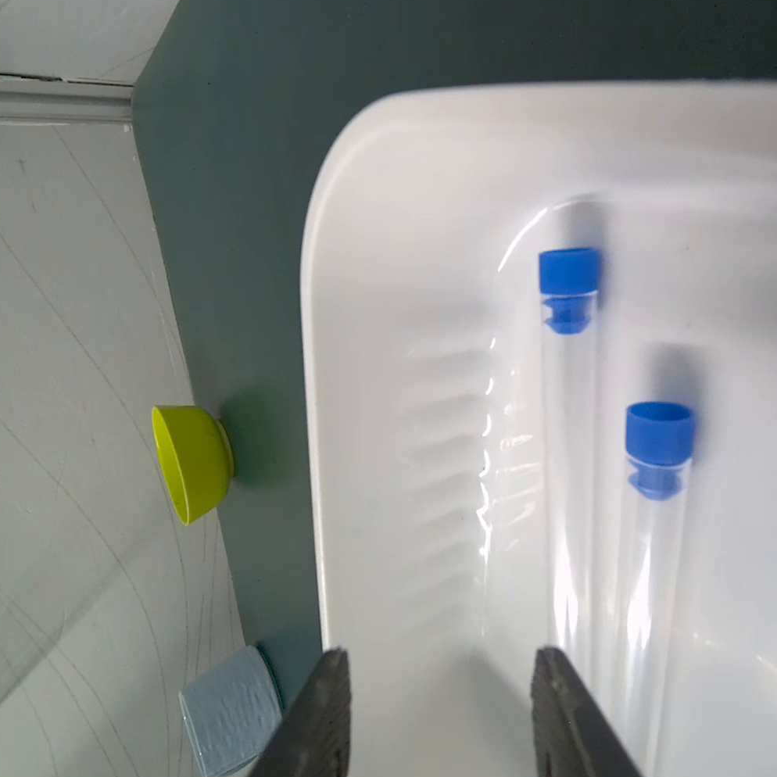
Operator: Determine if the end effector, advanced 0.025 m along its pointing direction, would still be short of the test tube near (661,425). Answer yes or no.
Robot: Yes.
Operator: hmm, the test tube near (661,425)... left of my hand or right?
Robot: Right.
